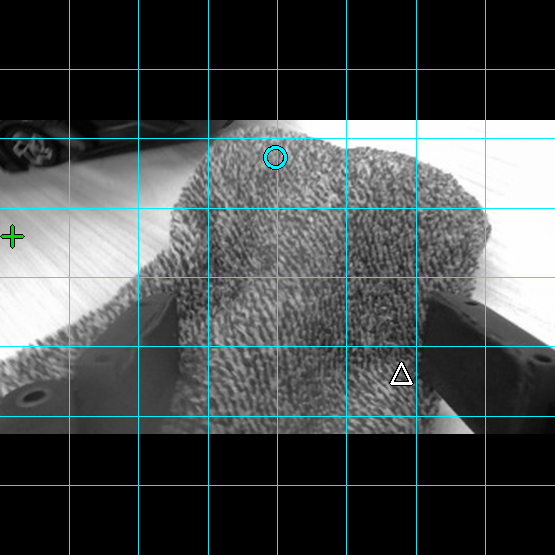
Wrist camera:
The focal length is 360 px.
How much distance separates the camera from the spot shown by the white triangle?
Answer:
9 cm.
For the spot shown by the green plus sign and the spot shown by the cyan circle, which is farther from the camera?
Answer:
The spot shown by the green plus sign.
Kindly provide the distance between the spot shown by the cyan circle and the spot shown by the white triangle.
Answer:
7 cm.
